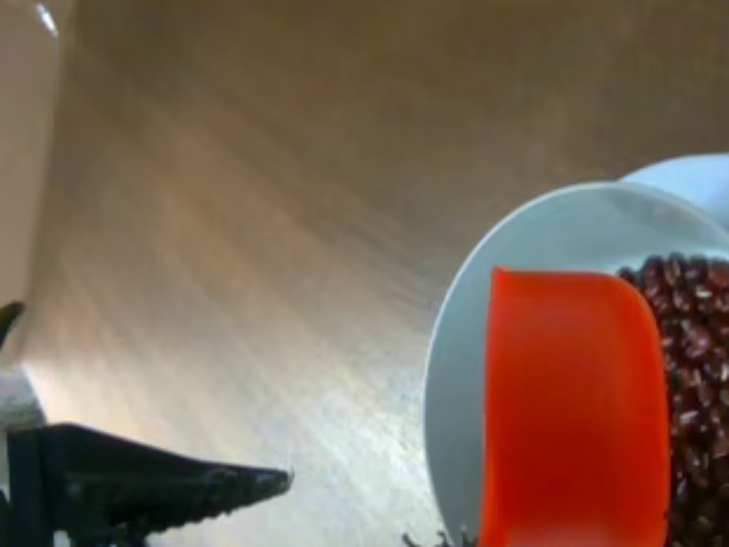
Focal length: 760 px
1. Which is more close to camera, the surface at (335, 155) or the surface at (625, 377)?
Comparing the surface at (335, 155) and the surface at (625, 377), the smaller distance from the camera belongs to the surface at (625, 377).
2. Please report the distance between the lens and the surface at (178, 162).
The surface at (178, 162) is at a depth of 61.9 cm.
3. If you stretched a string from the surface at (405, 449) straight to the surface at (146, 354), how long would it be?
The distance separating the surface at (405, 449) and the surface at (146, 354) is roughly 34.5 cm.
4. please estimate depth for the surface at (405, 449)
The distance from the camera to the surface at (405, 449) is 37.1 cm.
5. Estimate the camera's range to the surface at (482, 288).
Relative to the camera, the surface at (482, 288) sits at a depth of 22.0 cm.
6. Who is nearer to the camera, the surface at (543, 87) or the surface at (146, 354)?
Comparing how far the surface at (543, 87) and the surface at (146, 354) are from the camera, the nearer is the surface at (543, 87).
